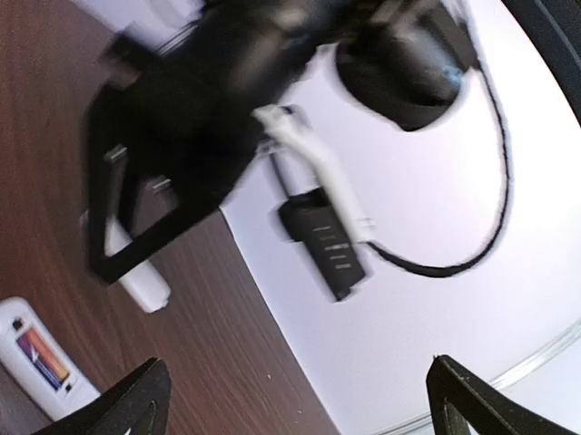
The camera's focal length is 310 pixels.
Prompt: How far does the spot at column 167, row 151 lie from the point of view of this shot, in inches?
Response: Somewhere near 4.2 in.

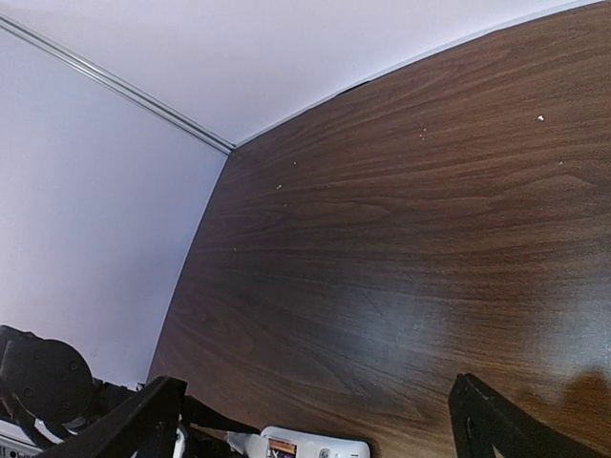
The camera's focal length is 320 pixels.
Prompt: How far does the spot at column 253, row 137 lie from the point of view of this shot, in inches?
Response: Somewhere near 30.7 in.

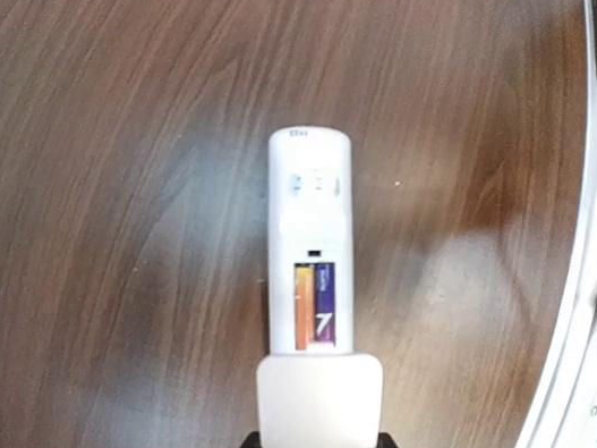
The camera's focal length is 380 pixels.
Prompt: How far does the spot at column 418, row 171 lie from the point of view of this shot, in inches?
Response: Somewhere near 8.9 in.

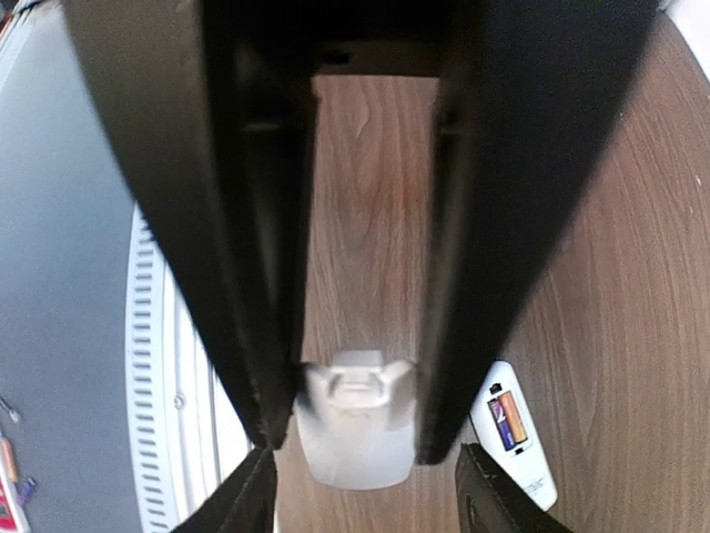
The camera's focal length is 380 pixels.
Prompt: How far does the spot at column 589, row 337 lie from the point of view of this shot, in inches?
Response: Somewhere near 11.5 in.

